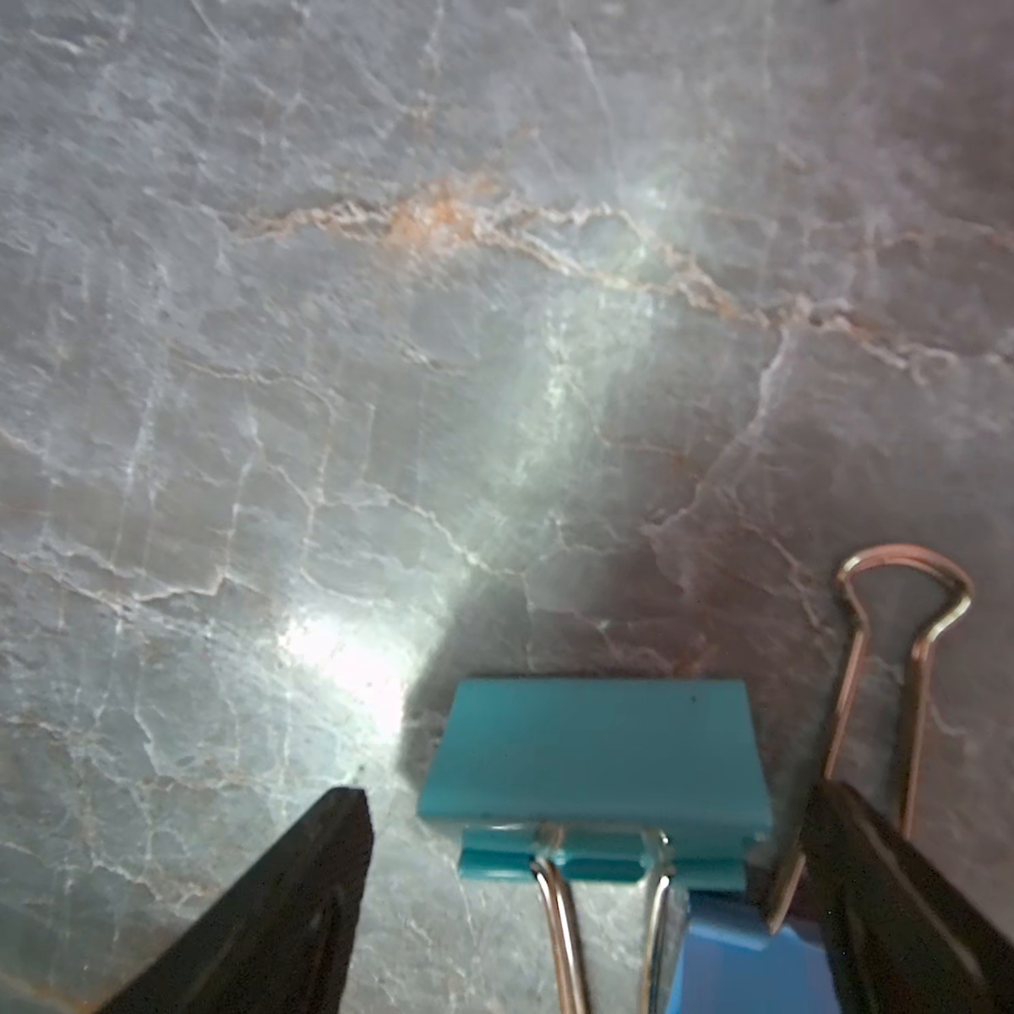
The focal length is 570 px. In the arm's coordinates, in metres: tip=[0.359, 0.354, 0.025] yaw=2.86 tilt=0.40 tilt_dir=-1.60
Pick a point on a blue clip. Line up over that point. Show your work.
Blue clip: at (728, 962)
Where the gripper would land: (581, 823)
Error right in the picture ≈ 0.026 m
Error up in the picture ≈ -0.027 m
Picture right, in the arm's axes = (cos(yaw), sin(yaw)) = (cos(2.86), sin(2.86)) = (-0.961, 0.278)
Picture up, in the arm's axes = (-sin(yaw), cos(yaw)) = (-0.278, -0.961)
Move = error right · picture right + error up · picture up = 0.026 · (-0.961, 0.278) + (-0.027) · (-0.278, -0.961) = (-0.017, 0.033) m
Goal = tip + move = (0.359, 0.354) + (-0.017, 0.033) = (0.342, 0.387) m
Distance to move = √((-0.017)² + 0.033²) = 0.037 m
Lined up before moving (within 0.02 m)? 0.037 ≥ 0.02, so no
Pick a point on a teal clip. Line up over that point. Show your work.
Teal clip: at (592, 756)
Where the gripper would land: (581, 823)
Error right in the picture ≈ 0.001 m
Error up in the picture ≈ 0.013 m
Picture right, in the arm's axes = (cos(yaw), sin(yaw)) = (cos(2.86), sin(2.86)) = (-0.961, 0.278)
Picture up, in the arm's axes = (-sin(yaw), cos(yaw)) = (-0.278, -0.961)
Move = error right · picture right + error up · picture up = 0.001 · (-0.961, 0.278) + 0.013 · (-0.278, -0.961) = (-0.005, -0.012) m
Goal = tip + move = (0.359, 0.354) + (-0.005, -0.012) = (0.354, 0.342) m
Distance to move = √((-0.005)² + (-0.012)²) = 0.013 m
Lined up before moving (within 0.02 m)? 0.013 < 0.02, so yes
